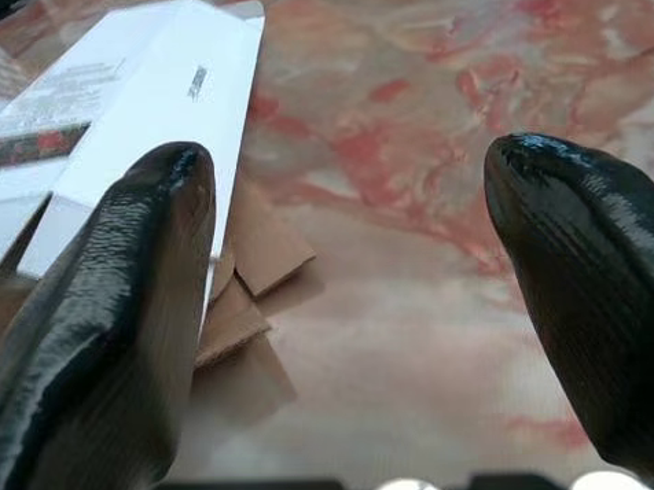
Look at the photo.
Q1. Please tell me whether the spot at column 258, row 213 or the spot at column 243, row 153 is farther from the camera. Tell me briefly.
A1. The spot at column 243, row 153 lies farther out.

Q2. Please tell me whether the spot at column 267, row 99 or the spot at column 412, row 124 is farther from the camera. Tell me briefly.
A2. The spot at column 267, row 99 lies farther out.

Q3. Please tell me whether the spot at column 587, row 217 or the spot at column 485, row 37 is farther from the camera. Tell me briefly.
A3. The spot at column 485, row 37 lies farther out.

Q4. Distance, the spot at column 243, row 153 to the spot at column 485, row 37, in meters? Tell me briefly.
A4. Straight line: 0.158 m.

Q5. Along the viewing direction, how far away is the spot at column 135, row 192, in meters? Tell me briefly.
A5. Approximately 0.070 m.

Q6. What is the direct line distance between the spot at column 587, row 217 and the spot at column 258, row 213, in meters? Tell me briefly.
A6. Straight line: 0.164 m.

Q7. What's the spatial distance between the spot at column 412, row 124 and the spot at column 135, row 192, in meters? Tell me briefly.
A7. Somewhere around 0.206 m.

